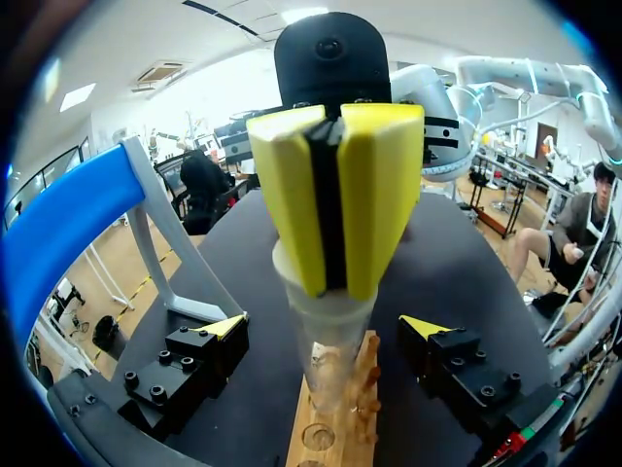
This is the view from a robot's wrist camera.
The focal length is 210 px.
Query: Find the depth of the spot at (434, 125). Give it in cm.
Result: 8.8 cm
Query: What depth would a depth sensor at the camera report for the spot at (328, 79) (cm)?
Result: 9.2 cm
Query: Determine whether the spot at (181, 106) is located at a distance greater than 500 cm from the camera.
Result: nope
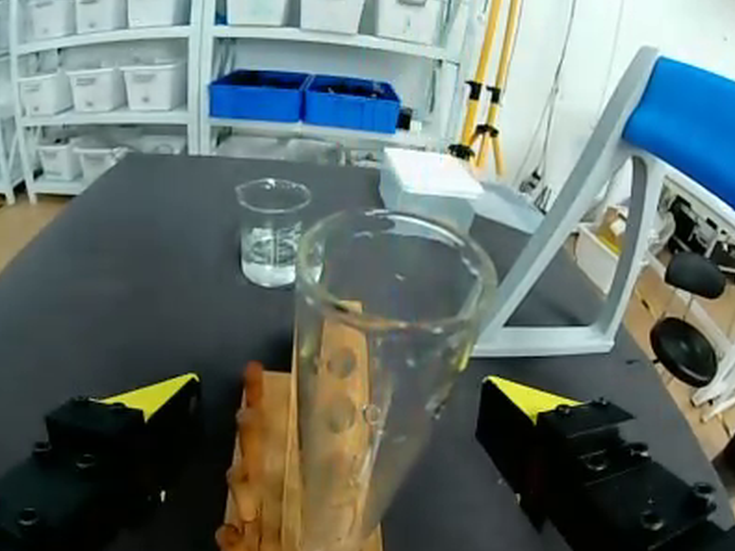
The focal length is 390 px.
Query: Find the depth of the spot at (403, 542). Give it in cm.
Result: 18.6 cm
Query: What depth would a depth sensor at the camera report for the spot at (624, 277) (cm)?
Result: 29.2 cm
Query: Determine whether the spot at (646, 305) is located at a distance greater than 300 cm from the camera.
Result: nope
